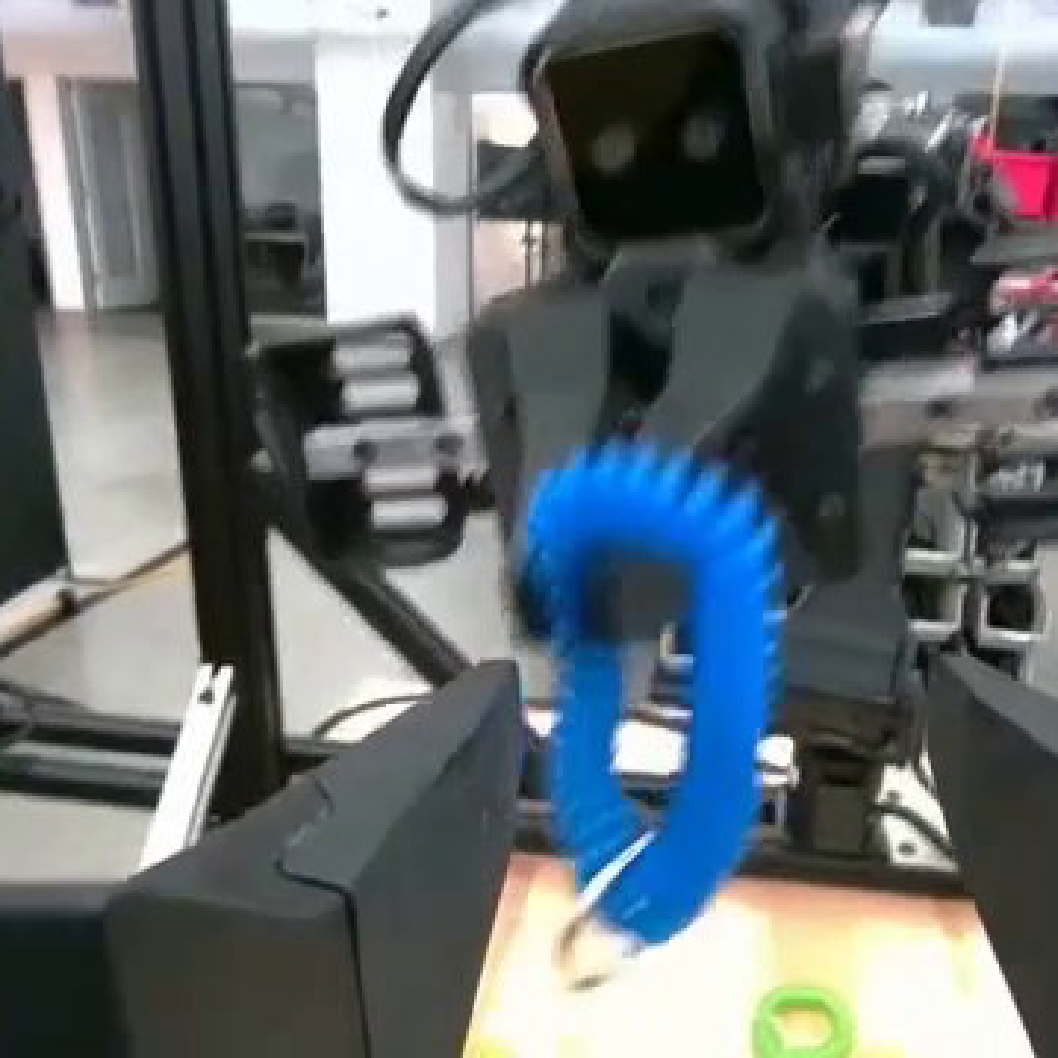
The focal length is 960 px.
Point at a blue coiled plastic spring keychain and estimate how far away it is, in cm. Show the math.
Location: (643, 502)
Endpoints: (652, 449), (652, 941)
Apparent size = 941 − 449 = 492 px
Real size ≈ 6.5 cm
Depth = focal length × real size / apparent size = 960 × 6.5 / 492 = 12.7 cm
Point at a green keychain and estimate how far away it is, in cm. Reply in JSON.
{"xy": [788, 1000], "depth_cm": 47.5}
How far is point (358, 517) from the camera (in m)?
0.23
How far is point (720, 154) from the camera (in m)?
0.19
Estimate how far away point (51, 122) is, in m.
4.85
